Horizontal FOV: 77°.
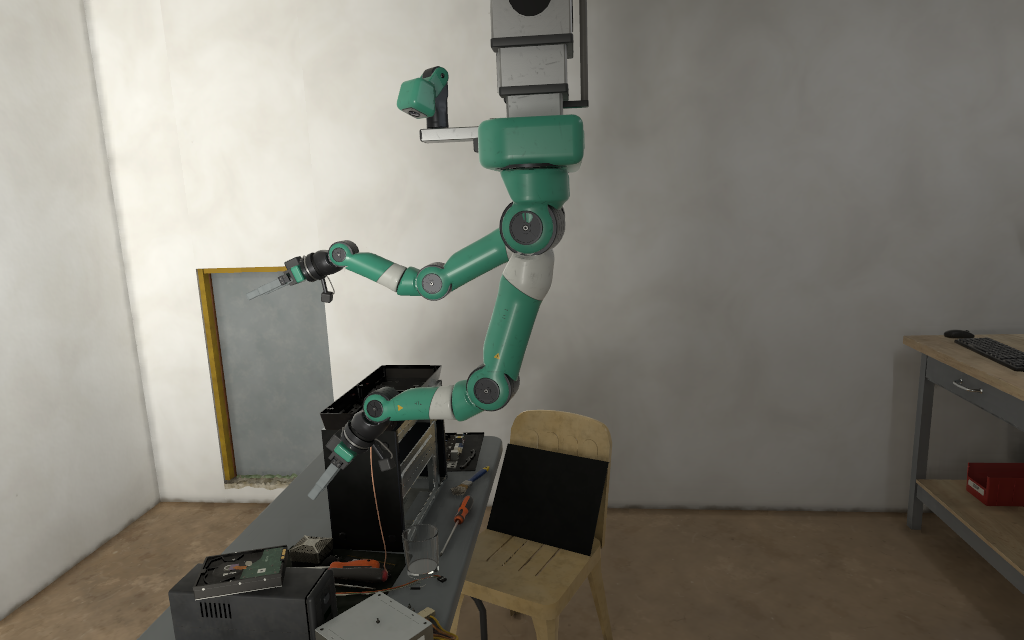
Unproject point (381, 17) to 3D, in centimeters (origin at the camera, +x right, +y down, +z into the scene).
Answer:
(-58.0, -134.4, 286.4)

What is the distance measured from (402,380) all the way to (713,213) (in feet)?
5.67

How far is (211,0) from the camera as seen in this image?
115.15 inches

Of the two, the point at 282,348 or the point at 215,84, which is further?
the point at 282,348

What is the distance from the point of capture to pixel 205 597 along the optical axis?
3.723 feet

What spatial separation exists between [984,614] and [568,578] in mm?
1625

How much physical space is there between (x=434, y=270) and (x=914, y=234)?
2.34m

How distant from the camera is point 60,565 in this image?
2.80m

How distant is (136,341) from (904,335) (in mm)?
3710

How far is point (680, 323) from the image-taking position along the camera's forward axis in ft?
9.83

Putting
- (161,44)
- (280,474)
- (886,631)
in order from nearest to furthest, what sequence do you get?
(886,631), (161,44), (280,474)

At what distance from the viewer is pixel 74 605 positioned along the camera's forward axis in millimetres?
2590

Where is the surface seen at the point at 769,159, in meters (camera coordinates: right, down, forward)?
(1.125, -0.701, 2.816)

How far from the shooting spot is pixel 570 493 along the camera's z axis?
213.2 centimetres

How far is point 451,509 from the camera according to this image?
171.6cm

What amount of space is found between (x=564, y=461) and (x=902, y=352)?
70.23 inches

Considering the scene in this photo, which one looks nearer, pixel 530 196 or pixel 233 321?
pixel 530 196

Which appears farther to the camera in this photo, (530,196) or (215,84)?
(215,84)

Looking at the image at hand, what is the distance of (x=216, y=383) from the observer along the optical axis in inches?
130.47

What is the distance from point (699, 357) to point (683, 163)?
892 millimetres

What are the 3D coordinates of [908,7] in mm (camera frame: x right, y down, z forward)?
(1627, -1282, 2646)

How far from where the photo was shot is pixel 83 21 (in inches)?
117.47

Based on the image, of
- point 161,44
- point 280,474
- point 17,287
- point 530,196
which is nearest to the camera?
point 530,196
